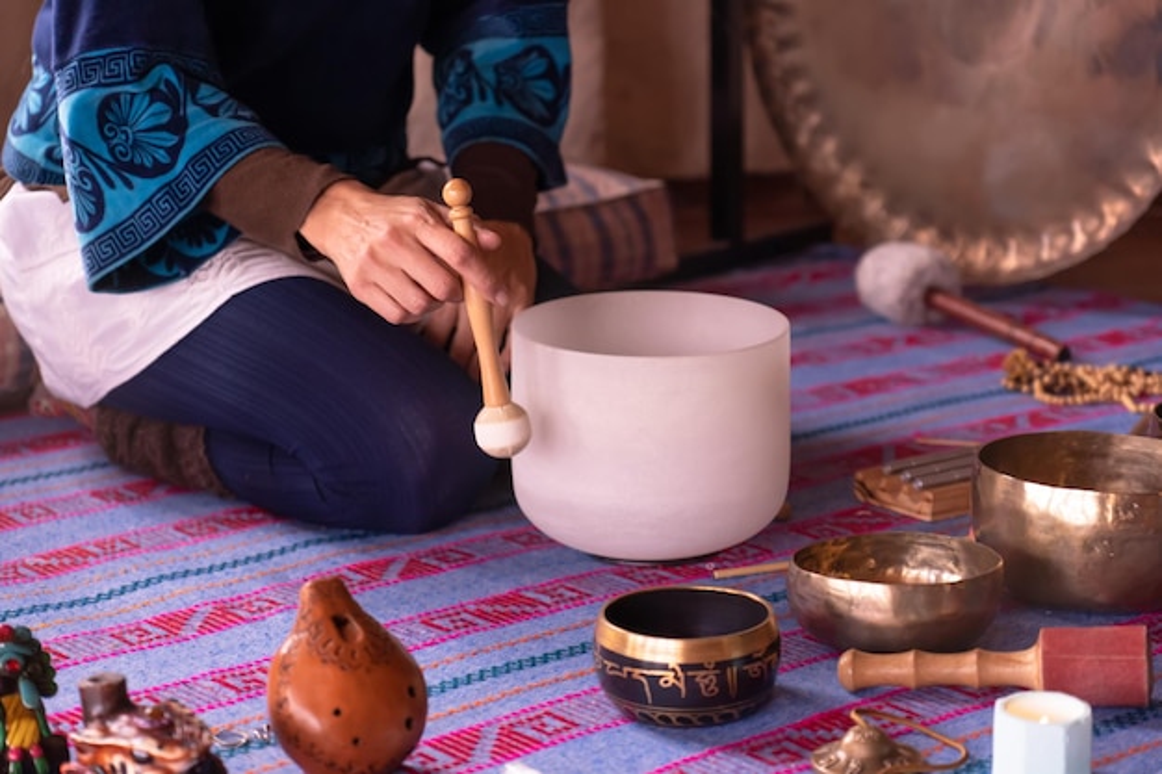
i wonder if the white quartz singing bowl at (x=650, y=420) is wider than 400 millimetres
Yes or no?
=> No.
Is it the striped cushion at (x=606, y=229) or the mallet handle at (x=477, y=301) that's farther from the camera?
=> The striped cushion.
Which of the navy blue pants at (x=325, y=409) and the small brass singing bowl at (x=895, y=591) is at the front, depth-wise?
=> The small brass singing bowl.
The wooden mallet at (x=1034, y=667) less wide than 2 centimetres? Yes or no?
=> No.
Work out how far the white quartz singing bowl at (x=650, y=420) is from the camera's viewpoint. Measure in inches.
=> 83.9 inches.
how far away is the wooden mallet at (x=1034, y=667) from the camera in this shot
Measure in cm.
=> 192.3 centimetres.
